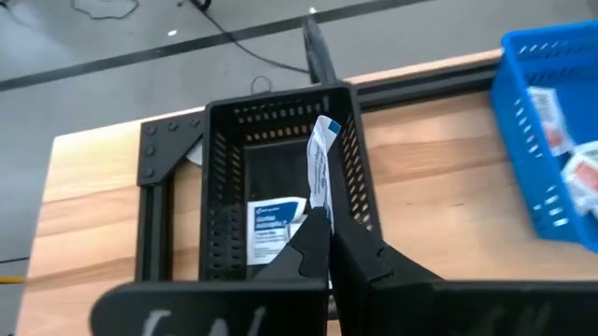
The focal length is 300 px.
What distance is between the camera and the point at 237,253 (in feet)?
0.73

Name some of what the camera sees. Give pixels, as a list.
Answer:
- packet (320, 177)
- black mesh bin (281, 159)

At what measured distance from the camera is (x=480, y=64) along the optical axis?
0.814 feet

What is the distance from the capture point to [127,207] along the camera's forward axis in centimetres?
26.2

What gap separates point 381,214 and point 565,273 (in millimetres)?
126

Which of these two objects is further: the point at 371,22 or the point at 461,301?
the point at 371,22

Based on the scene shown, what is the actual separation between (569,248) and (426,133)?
127 millimetres

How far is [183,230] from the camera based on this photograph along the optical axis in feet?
0.81

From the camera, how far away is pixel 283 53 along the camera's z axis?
1.37m

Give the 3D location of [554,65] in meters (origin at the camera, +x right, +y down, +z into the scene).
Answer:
(0.197, -0.082, 0.233)

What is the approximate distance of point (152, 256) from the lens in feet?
0.74

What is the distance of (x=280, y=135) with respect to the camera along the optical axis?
0.26 metres

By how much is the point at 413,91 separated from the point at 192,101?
1.26m

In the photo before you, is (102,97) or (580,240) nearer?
(580,240)

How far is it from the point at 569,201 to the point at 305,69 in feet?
4.09

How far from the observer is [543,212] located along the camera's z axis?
197 mm

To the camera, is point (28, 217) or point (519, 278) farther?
point (28, 217)

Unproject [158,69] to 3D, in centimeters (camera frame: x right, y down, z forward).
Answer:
(-68.7, -48.7, 144.3)
